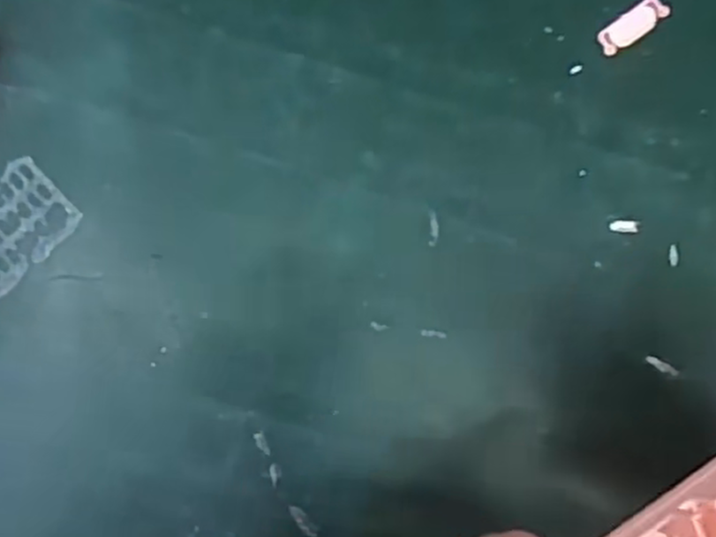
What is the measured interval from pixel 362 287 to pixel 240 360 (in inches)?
1.74

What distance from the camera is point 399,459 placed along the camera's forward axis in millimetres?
211

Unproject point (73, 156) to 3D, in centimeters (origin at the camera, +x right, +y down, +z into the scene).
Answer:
(-8.8, -3.4, 20.7)

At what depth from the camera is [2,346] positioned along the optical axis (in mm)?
197

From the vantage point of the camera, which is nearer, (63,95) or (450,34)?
(63,95)

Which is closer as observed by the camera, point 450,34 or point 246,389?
point 246,389

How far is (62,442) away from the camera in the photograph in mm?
198

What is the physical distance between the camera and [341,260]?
0.710 feet

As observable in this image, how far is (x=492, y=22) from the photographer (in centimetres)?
23.6

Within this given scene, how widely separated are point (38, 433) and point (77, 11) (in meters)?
0.13

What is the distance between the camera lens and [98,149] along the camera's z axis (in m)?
0.21

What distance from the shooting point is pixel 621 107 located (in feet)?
0.79

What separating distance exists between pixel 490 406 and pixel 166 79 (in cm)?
14.3

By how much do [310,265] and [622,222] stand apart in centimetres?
9.9

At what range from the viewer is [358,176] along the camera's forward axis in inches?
8.74

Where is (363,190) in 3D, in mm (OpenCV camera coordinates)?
(0, -23, 222)

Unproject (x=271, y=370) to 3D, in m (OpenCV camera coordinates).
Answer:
(-0.027, 0.032, 0.208)

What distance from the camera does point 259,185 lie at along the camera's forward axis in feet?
0.71

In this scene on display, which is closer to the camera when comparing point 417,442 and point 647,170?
point 417,442

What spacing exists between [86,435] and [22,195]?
7.7cm

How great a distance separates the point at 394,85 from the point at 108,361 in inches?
4.87
